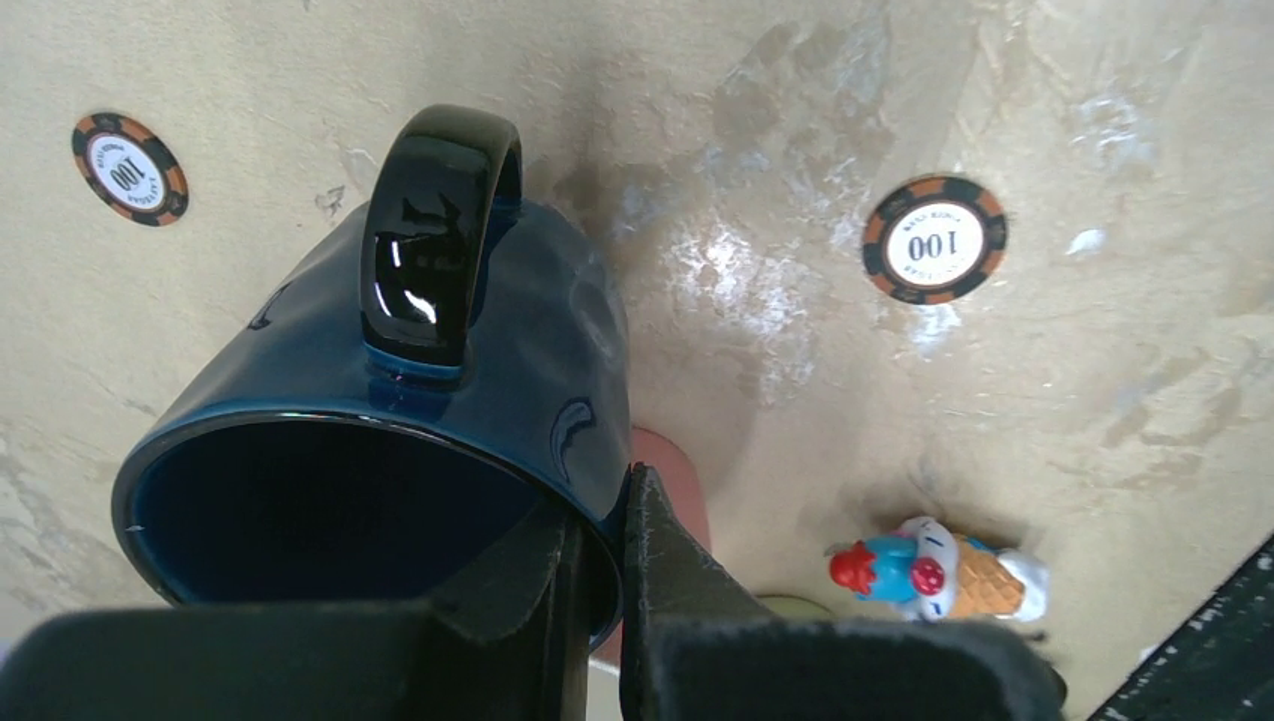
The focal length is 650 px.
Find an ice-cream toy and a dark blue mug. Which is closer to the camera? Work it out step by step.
Ice-cream toy: at (926, 570), depth ≈ 21.5 cm
Dark blue mug: at (409, 401), depth ≈ 9.1 cm
Compare the depths: 9.1 < 21.5
Closer: dark blue mug
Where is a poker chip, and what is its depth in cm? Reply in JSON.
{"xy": [125, 164], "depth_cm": 22.3}
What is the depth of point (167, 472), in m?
0.11
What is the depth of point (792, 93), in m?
0.17
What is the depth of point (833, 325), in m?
0.21
